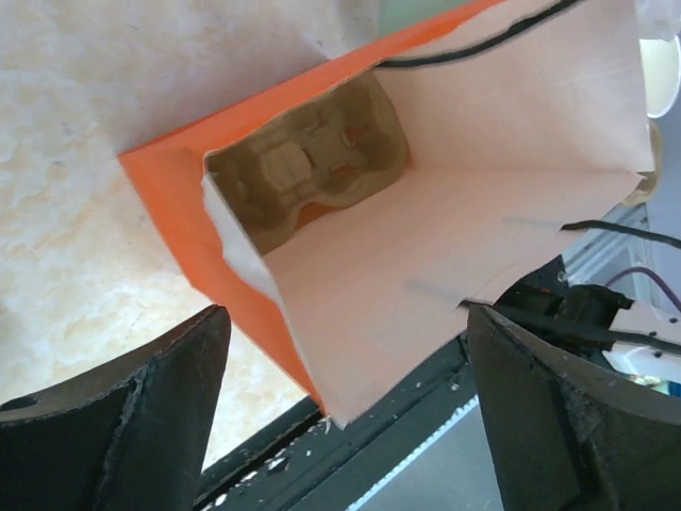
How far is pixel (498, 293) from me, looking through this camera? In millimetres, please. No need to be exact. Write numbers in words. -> Two hundred seven millimetres
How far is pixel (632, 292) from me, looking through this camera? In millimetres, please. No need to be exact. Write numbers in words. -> Seven hundred forty-seven millimetres
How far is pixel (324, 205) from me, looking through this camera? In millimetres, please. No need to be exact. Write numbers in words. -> Three hundred eighty-five millimetres
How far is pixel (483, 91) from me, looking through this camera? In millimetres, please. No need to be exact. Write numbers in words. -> Two hundred ninety-six millimetres
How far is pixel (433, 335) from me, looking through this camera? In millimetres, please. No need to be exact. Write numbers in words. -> One hundred ninety-eight millimetres
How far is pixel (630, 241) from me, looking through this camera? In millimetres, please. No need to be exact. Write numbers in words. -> Seven hundred thirteen millimetres
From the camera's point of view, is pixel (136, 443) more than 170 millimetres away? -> No
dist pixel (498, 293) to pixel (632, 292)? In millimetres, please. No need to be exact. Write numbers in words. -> Six hundred eighty millimetres
